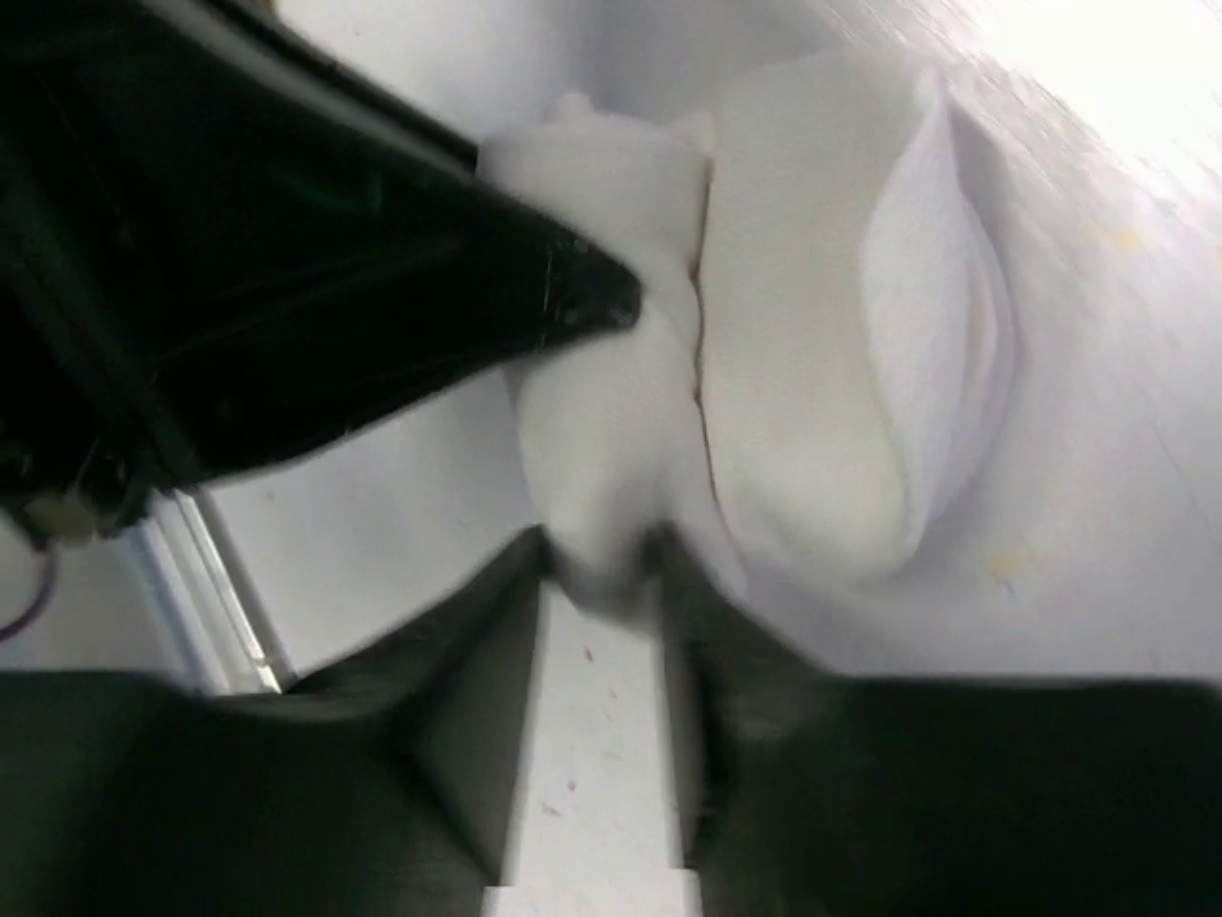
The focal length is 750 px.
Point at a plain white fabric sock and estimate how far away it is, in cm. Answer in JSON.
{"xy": [860, 335], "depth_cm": 12.1}
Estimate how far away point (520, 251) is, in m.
0.124
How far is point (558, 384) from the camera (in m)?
0.140
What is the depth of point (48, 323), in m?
0.096
